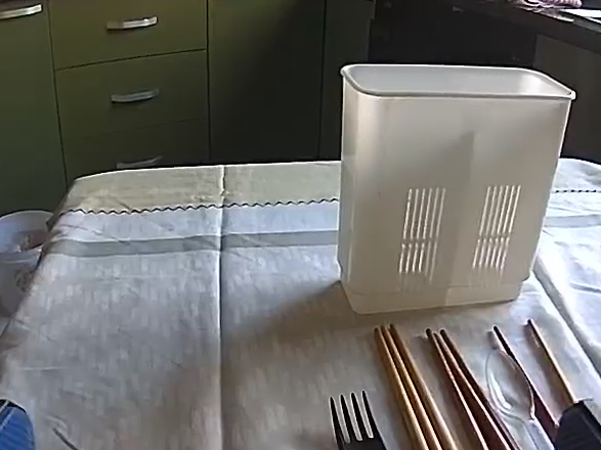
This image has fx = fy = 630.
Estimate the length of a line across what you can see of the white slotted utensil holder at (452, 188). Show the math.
Real size ~ 16.7 cm
Edges: (451, 307), (459, 66)
Size in pixels = sqrt((459 - 451)**2 + (307 - 66)**2) = 241 px
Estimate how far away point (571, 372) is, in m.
0.375
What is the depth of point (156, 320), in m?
0.419
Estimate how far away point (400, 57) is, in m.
1.651
